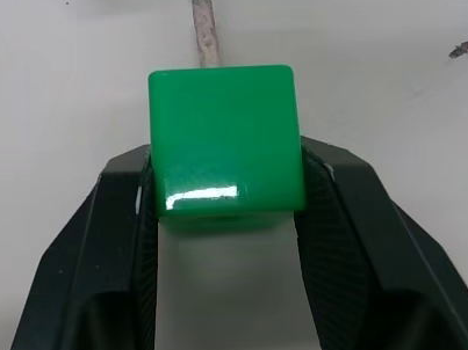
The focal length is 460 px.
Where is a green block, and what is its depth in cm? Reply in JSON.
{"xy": [227, 155], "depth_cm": 8.1}
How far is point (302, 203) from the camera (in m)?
0.08
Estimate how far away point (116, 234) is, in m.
0.07
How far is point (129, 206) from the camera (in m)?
0.07
